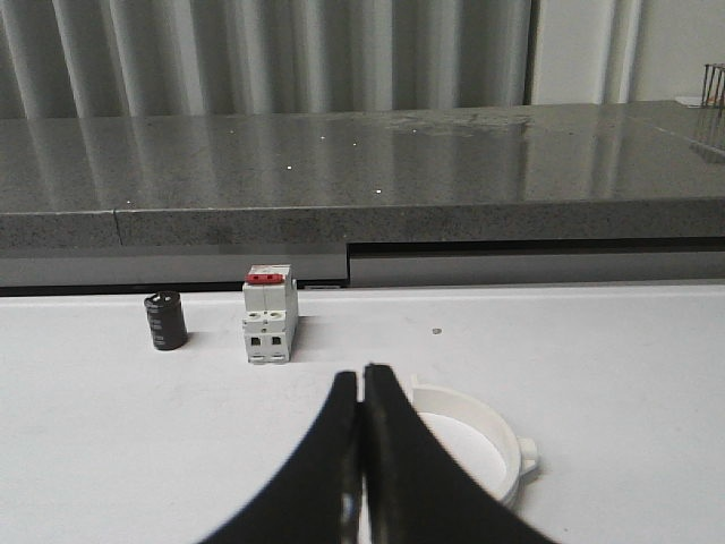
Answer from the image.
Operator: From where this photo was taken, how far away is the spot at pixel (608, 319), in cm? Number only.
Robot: 52.7
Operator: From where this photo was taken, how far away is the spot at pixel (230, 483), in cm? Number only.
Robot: 35.7
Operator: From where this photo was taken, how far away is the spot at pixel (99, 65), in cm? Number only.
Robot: 110.9
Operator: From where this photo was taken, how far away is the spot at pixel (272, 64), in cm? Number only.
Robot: 109.4
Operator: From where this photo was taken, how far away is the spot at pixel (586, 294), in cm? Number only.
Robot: 57.4
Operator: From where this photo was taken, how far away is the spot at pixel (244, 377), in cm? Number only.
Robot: 46.0
